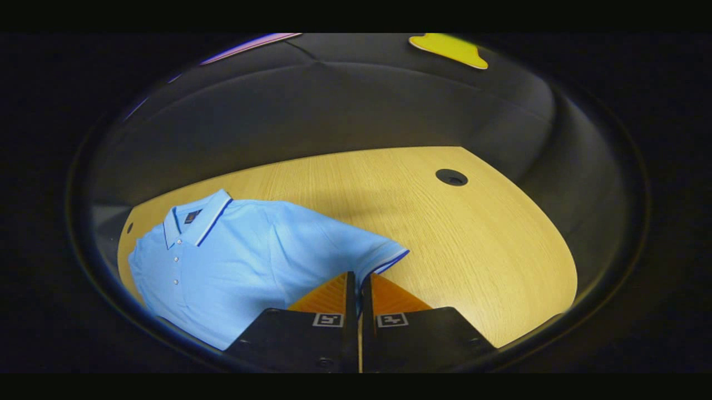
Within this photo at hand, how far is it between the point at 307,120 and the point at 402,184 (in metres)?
0.211

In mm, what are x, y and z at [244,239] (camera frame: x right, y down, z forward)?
(-153, 40, 188)

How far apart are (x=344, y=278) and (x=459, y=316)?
0.096m

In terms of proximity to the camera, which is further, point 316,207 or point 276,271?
point 316,207

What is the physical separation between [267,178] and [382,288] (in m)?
0.301

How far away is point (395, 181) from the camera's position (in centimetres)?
25.7

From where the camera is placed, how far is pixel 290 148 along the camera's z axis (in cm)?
30.0

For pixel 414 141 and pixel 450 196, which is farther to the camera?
pixel 414 141

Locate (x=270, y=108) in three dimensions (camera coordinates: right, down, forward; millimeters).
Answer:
(-149, -206, 199)

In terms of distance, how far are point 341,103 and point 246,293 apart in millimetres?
349

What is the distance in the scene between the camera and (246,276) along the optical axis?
0.152m

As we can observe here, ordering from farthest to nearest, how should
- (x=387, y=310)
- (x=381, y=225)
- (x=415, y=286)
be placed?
(x=381, y=225)
(x=415, y=286)
(x=387, y=310)

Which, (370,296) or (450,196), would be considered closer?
(370,296)

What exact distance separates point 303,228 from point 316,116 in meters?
0.222

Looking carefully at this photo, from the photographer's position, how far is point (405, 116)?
0.270 m

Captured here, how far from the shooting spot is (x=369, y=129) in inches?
11.53

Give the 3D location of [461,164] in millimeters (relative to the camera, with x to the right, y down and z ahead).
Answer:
(232, -122, 298)

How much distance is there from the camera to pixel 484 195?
22.9 centimetres

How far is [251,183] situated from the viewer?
0.287 meters

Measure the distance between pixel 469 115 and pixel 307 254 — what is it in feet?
1.575

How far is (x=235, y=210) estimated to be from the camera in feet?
0.731

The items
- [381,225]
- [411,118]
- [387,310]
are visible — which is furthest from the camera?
[411,118]

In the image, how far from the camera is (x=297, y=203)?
23.6 cm
